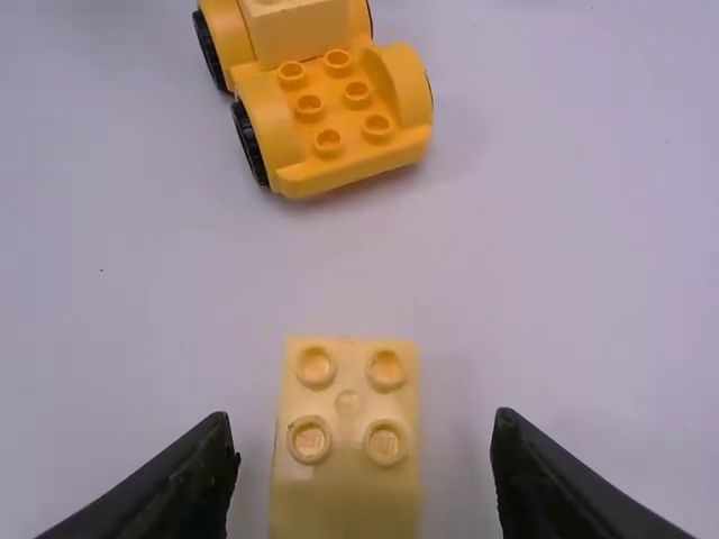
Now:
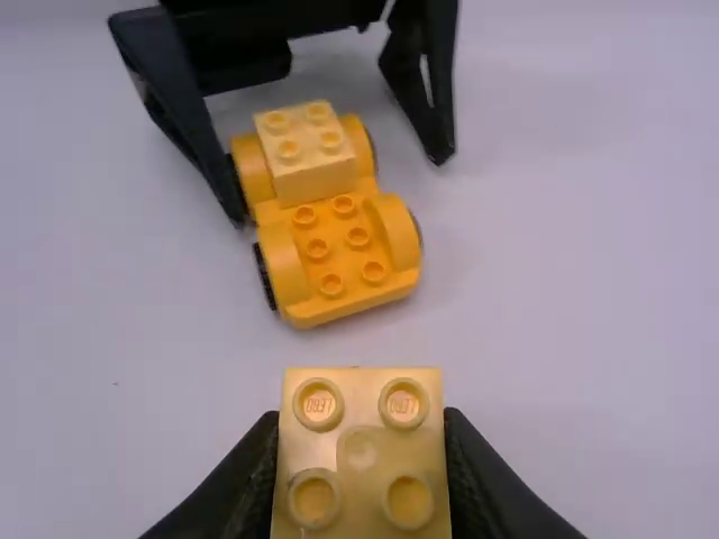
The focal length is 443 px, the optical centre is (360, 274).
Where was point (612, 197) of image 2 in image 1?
[637, 64]
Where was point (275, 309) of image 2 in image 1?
[263, 181]
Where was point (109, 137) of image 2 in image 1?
[55, 15]
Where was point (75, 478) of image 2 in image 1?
[38, 377]
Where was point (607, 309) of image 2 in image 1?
[639, 177]
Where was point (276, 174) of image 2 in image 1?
[253, 16]
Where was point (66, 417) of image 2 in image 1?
[23, 312]
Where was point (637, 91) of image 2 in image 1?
out of view
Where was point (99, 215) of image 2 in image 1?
[49, 98]
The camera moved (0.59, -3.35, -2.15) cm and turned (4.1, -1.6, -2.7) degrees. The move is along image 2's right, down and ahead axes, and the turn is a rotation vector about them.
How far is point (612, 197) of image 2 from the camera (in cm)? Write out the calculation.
Same point in image 1: (637, 64)
Lens distortion: small
Without the rotation = (637, 64) rotated by (-4.1, 1.6, 2.7) degrees = (655, 111)
Parallax in y = 111 - 197 = -86 px
Pixels from centre = 111 - 274 = -163 px
Depth = (focal length · move down - pixels from centre · move ahead) / parallax = (443 · (-3.35) - (-163) · (-2.15)) / (-86) = (-1484.05 - 350.45) / (-86) = -1834.5 / (-86) = 21.3 cm
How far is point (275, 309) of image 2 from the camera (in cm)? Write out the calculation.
Same point in image 1: (263, 181)
Lens distortion: small
Without the rotation = (263, 181) rotated by (-4.1, 1.6, 2.7) degrees = (281, 210)
Parallax in y = 210 - 309 = -99 px
Pixels from centre = 210 - 274 = -64 px
Depth = (focal length · move down - pixels from centre · move ahead) / parallax = (443 · (-3.35) - (-64) · (-2.15)) / (-99) = (-1484.05 - 137.6) / (-99) = -1621.65 / (-99) = 16.4 cm
